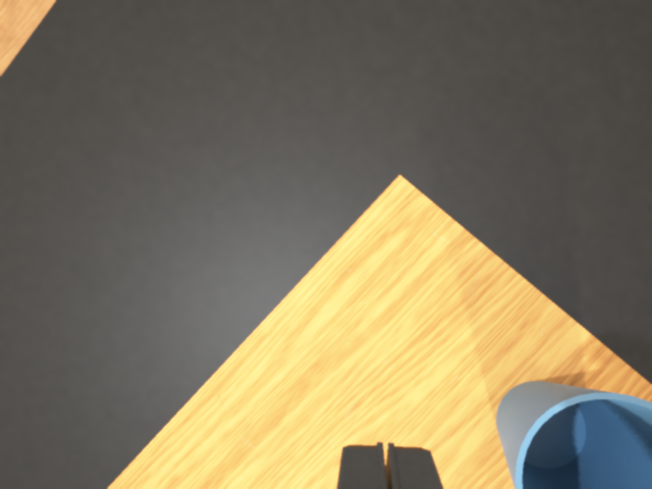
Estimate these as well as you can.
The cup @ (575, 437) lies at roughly 29.0 centimeters from the camera.
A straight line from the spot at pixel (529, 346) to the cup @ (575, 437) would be 6.6 centimeters long.
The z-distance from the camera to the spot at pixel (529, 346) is 30.7 centimeters.
